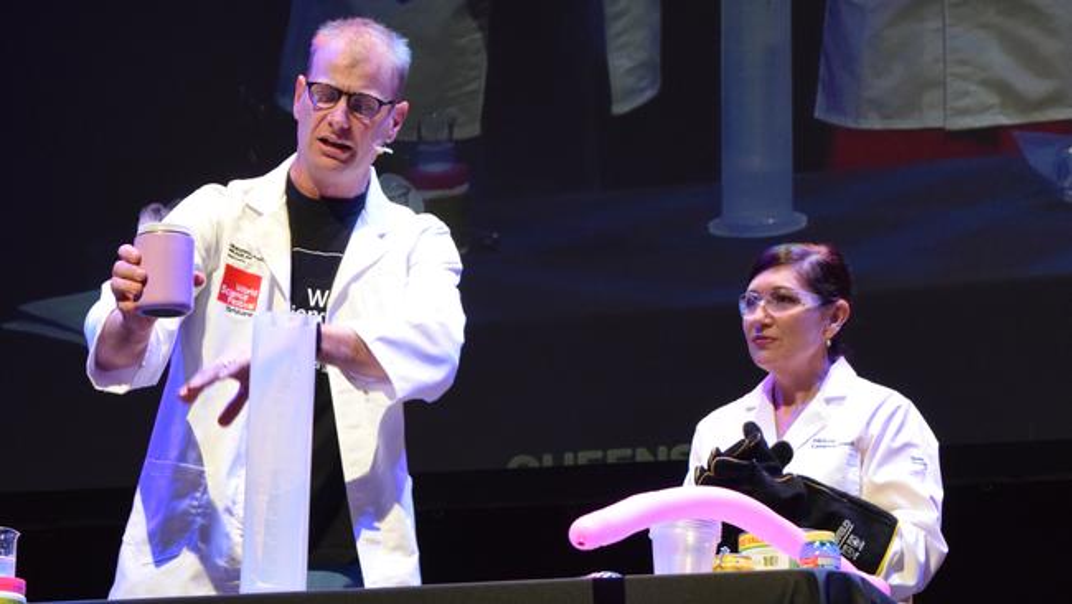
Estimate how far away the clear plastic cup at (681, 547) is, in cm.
815.8
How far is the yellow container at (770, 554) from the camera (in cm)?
816.6
